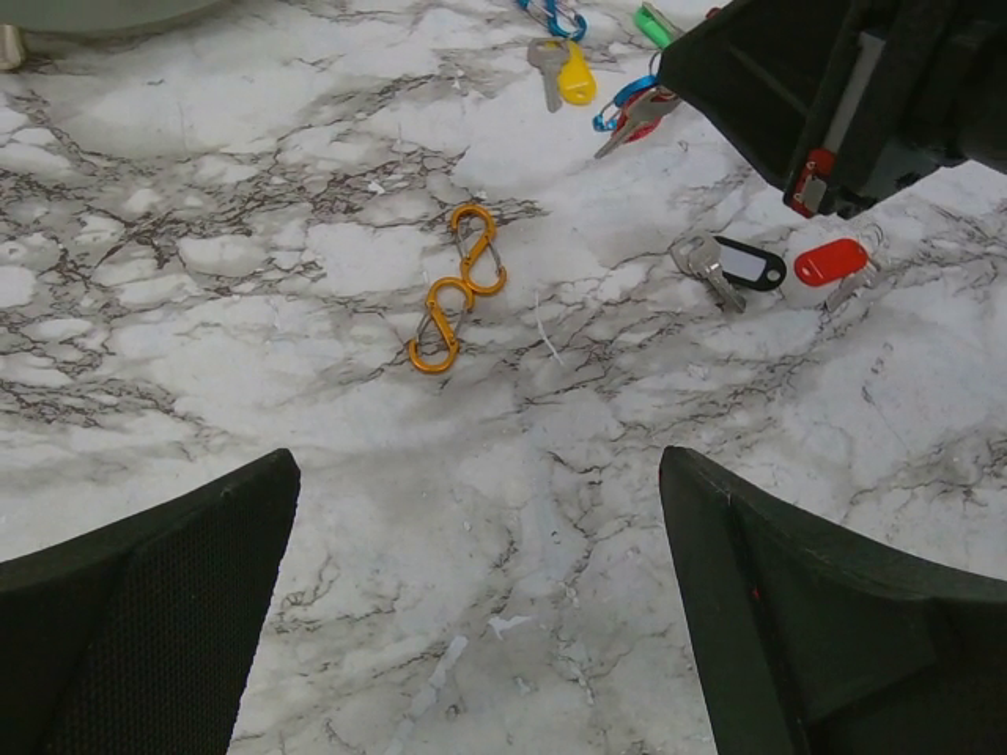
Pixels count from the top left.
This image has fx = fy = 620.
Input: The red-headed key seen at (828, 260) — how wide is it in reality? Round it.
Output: Roughly 2 cm
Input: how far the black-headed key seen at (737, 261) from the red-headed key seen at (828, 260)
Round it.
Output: Roughly 7 cm
